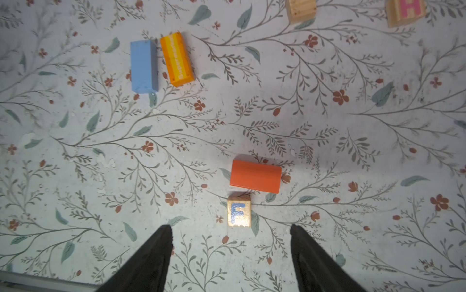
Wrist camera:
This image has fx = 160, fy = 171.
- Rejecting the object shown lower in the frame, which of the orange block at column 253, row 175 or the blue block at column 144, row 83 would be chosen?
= the blue block
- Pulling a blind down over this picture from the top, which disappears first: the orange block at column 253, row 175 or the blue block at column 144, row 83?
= the blue block
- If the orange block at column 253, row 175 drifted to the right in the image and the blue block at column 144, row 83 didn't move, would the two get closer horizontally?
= no
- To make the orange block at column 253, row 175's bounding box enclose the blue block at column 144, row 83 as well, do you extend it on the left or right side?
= left
